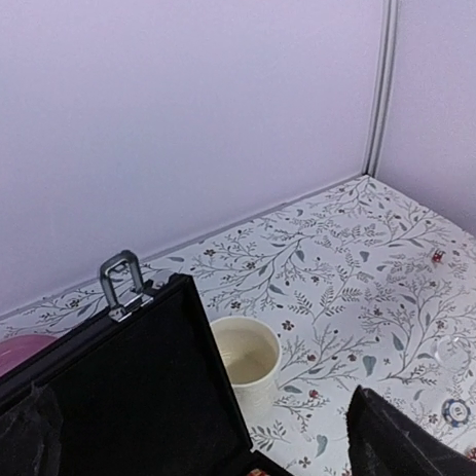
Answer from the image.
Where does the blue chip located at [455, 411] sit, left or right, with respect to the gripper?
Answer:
right
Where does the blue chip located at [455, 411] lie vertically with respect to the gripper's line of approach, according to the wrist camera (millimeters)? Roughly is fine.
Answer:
down by 250
